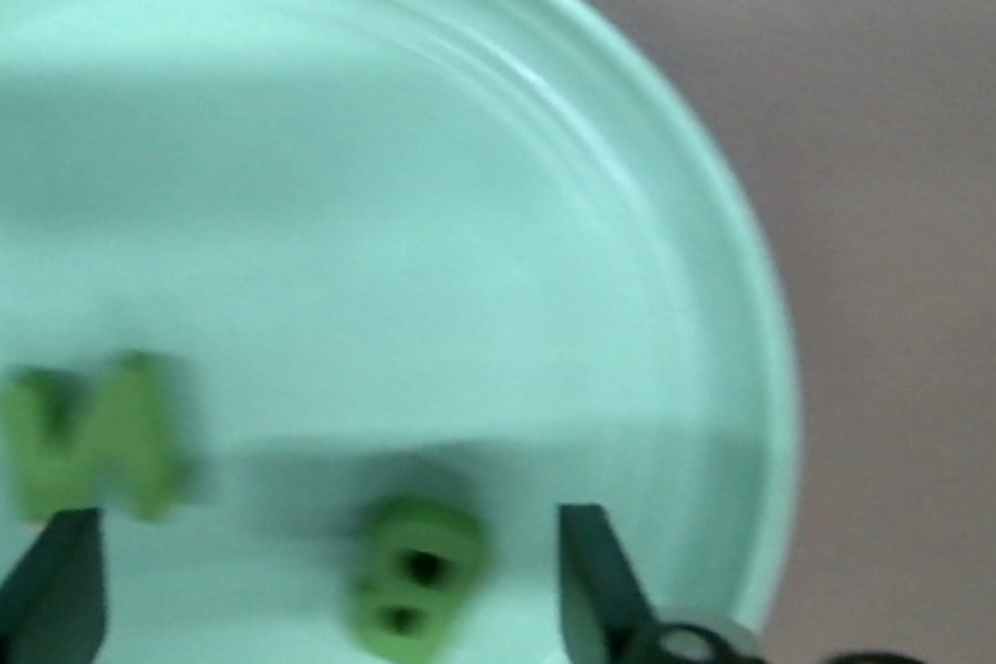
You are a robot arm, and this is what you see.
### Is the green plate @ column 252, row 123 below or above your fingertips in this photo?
The green plate @ column 252, row 123 appears above the fingertips in the photo.

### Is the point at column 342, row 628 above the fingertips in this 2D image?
No.

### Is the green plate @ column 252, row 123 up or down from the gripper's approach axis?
The gripper should go up.

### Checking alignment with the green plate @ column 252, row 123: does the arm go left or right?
Hmm, left.

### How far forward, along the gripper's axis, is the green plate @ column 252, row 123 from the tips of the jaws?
Around 0.5 inches to go.

